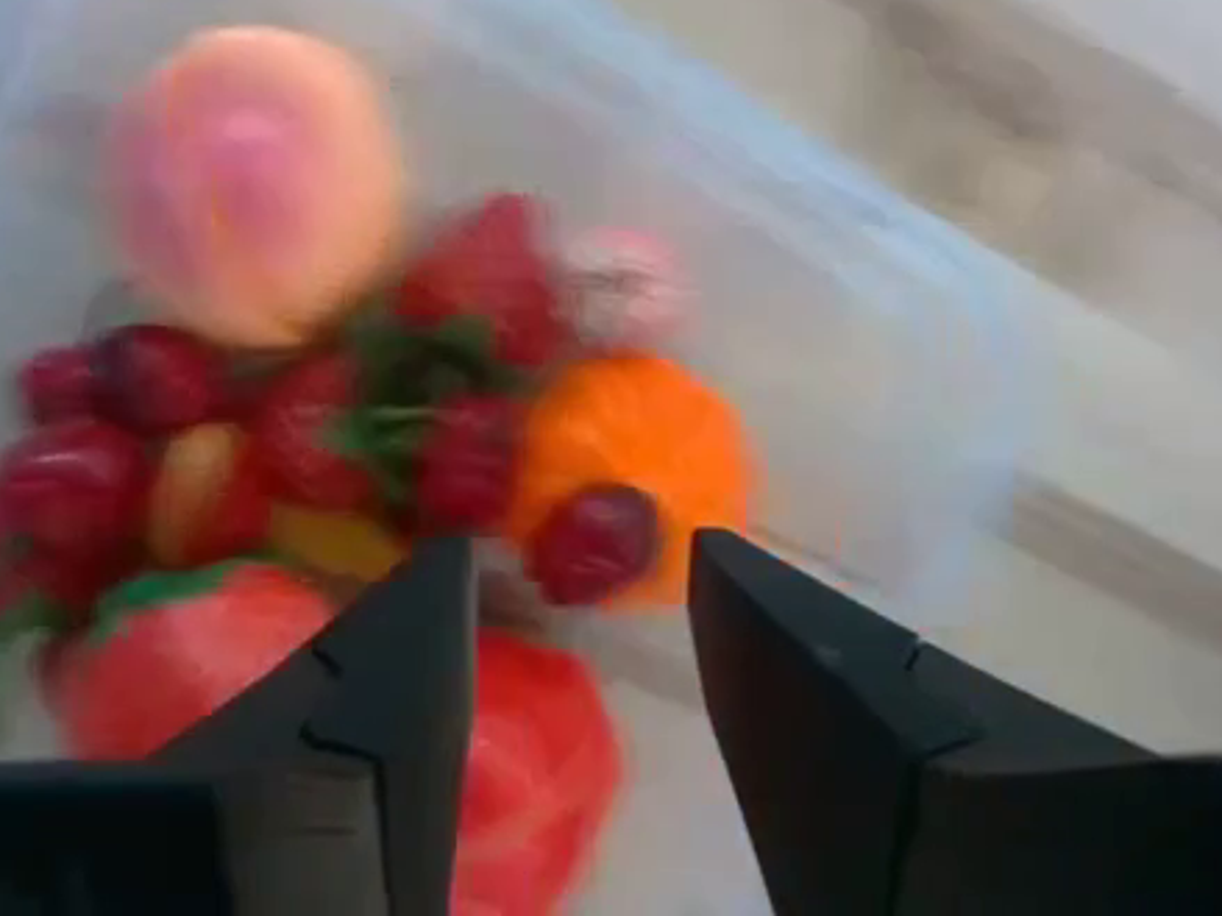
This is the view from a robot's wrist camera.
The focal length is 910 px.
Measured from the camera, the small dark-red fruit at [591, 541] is 16.9 centimetres away.
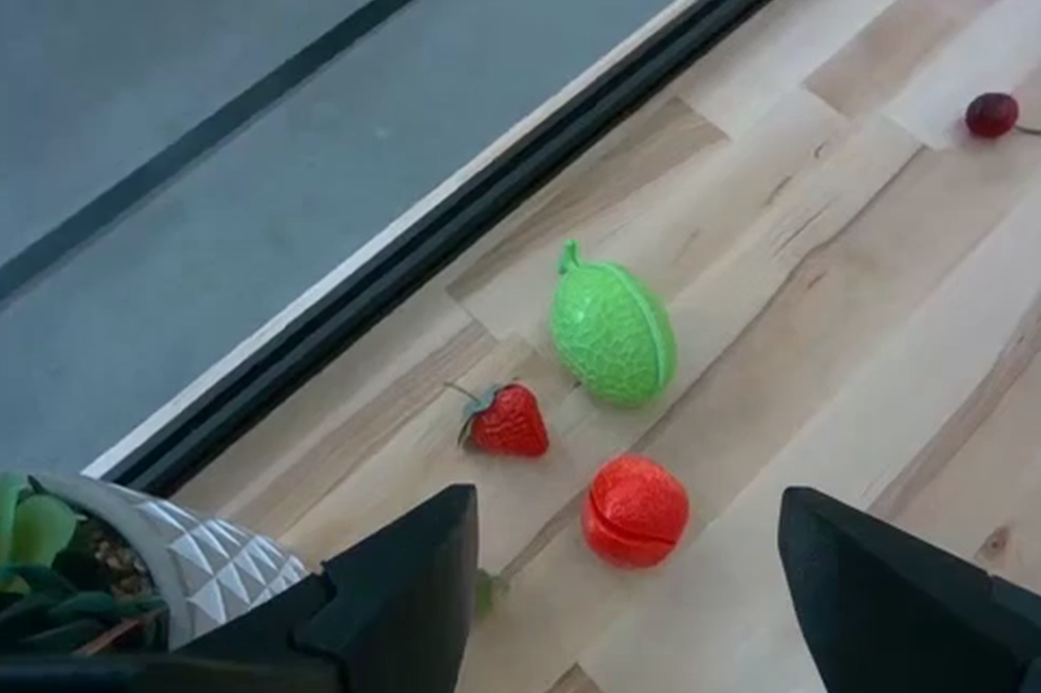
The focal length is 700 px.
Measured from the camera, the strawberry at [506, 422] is 30.2 centimetres away.
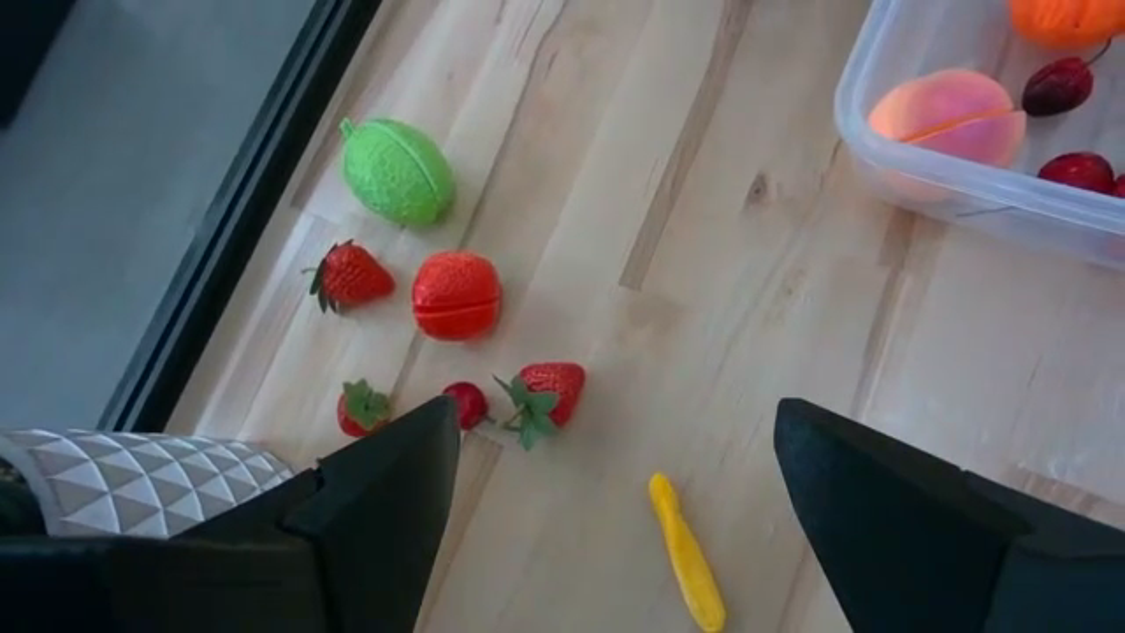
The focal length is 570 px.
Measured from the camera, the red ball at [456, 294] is 26.7 centimetres away.
